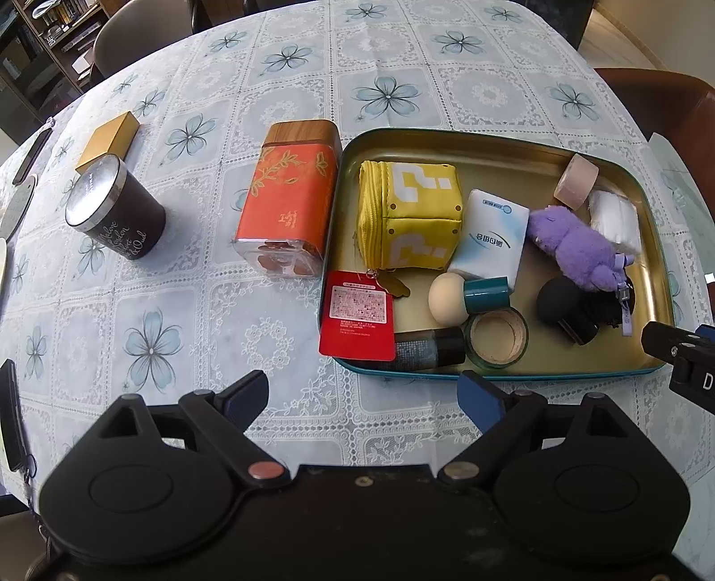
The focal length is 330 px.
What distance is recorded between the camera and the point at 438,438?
22.7 cm

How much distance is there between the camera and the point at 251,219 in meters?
0.224

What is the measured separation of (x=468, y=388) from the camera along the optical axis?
0.123m

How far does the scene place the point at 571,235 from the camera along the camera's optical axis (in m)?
0.221

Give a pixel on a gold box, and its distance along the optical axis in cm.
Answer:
[107, 138], 33.1 cm

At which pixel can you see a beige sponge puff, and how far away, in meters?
(447, 296), 0.225 meters

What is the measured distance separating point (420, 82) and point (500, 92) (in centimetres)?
10.0

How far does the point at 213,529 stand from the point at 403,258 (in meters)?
0.212

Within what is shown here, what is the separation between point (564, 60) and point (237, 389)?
588mm

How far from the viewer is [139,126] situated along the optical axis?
1.243 ft

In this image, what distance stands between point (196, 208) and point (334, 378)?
0.744 ft

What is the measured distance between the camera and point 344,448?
23.1 cm

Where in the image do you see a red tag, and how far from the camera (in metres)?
(357, 320), 0.234 metres

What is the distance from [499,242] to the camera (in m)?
0.237

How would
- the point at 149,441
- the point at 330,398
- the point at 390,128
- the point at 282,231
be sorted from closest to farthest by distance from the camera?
the point at 149,441 < the point at 282,231 < the point at 330,398 < the point at 390,128

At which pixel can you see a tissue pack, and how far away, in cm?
(489,236), 23.9 cm

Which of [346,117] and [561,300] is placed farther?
[346,117]

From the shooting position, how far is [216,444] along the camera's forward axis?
6.7 cm

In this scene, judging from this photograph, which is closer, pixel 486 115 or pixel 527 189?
pixel 527 189

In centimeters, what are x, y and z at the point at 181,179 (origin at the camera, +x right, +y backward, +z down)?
(-21.2, -32.6, -13.3)

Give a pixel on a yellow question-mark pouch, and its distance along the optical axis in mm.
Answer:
(409,214), 206 mm

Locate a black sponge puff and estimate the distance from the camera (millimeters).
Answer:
(558, 301), 220 millimeters

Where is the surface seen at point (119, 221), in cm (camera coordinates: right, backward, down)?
(-22.9, -24.4, -6.9)
